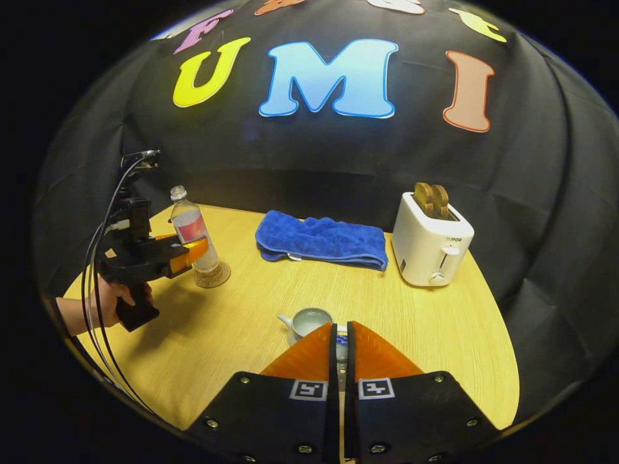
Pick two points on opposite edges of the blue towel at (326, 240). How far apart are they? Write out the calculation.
Real size ≈ 33.4 cm
Opposite edges: (255, 234), (384, 245)
Size in pixels = √((384 - 255)² + (245 - 234)²) = 129 px
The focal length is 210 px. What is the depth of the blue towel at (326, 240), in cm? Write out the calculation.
Distance = focal length · real size / size in pixels = 210 · 33.4 / 129 = 54.4 cm
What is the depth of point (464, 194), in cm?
53.0
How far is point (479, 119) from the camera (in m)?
0.39
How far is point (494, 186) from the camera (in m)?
0.49
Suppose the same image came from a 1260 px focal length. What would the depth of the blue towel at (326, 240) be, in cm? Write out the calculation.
Distance = focal length · real size / size in pixels = 1260 · 33.4 / 129 = 326.2 cm
